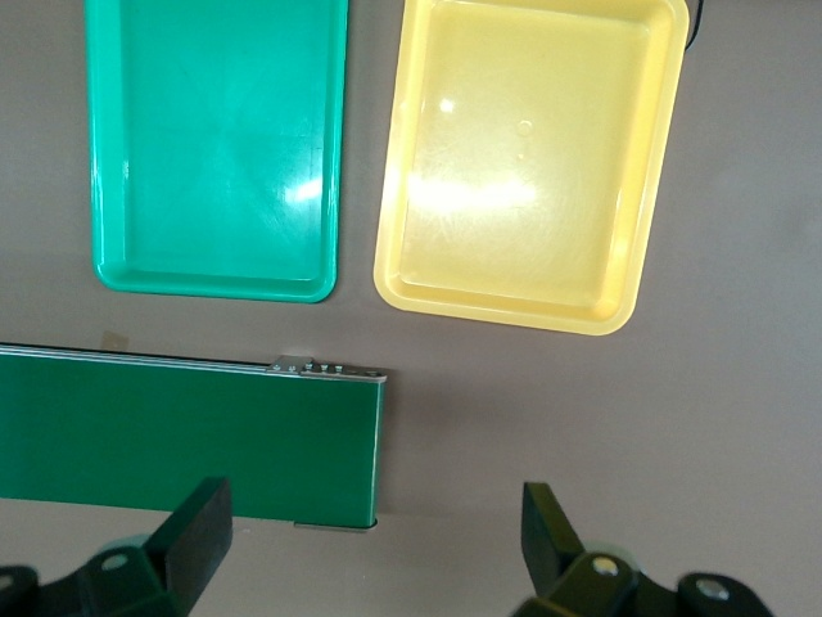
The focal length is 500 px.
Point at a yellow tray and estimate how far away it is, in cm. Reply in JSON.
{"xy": [534, 103], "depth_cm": 49.7}
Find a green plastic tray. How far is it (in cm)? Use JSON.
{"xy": [215, 95], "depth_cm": 50.6}
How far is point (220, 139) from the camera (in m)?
0.512
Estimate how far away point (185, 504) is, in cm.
13.0
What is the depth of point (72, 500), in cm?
49.6
